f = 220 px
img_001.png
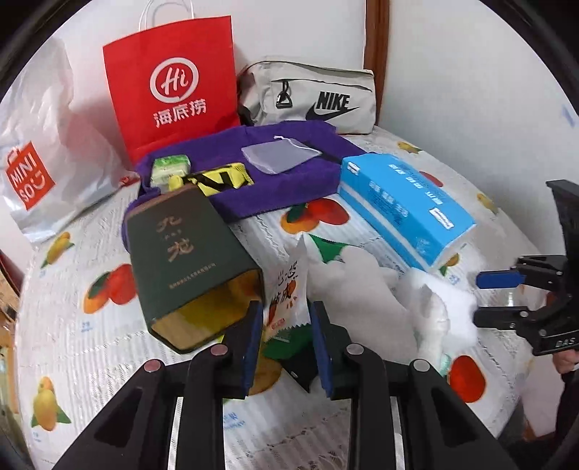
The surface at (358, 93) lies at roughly 40.6 centimeters from the camera.
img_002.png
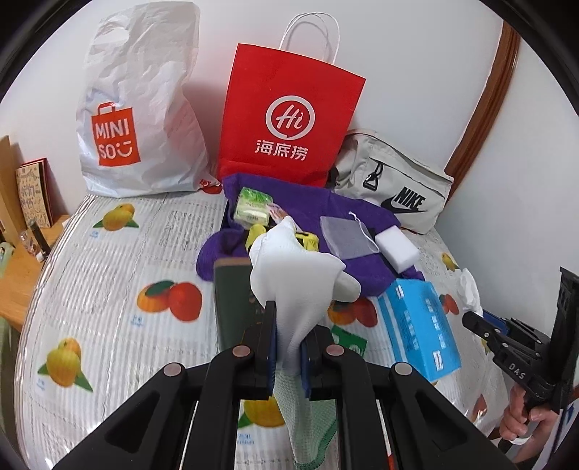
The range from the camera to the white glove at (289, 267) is 10.7 centimeters.
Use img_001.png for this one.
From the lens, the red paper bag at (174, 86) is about 26.3 centimeters away.
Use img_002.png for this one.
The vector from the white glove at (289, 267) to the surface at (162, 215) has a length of 29.7 centimeters.
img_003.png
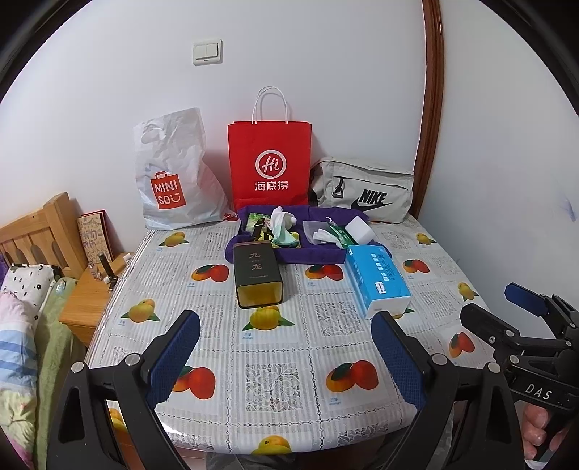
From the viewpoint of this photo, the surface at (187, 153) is 46.0 centimeters away.
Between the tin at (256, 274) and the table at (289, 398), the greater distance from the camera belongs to the tin.
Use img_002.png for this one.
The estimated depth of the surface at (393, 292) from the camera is 29.0 centimeters.
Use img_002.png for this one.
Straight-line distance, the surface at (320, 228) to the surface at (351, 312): 15.5 centimeters.
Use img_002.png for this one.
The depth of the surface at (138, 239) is 27.4 centimeters.
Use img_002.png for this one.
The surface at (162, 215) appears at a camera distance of 31.6 centimeters.
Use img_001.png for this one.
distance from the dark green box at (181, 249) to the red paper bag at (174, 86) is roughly 32.7 centimeters
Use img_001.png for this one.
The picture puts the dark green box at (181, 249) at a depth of 13.4 centimeters.
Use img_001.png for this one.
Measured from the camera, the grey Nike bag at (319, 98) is 37.5 centimeters away.
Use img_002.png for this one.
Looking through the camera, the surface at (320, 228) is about 38.2 centimeters away.
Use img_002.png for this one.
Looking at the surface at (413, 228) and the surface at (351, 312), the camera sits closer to the surface at (351, 312).
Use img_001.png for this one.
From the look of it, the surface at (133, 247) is 13.7 centimeters from the camera.
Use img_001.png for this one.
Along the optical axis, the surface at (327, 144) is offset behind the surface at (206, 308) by 24.1 centimeters.
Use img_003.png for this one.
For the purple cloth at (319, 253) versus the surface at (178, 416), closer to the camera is the surface at (178, 416).
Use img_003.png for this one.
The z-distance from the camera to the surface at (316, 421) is 23.4 centimeters.
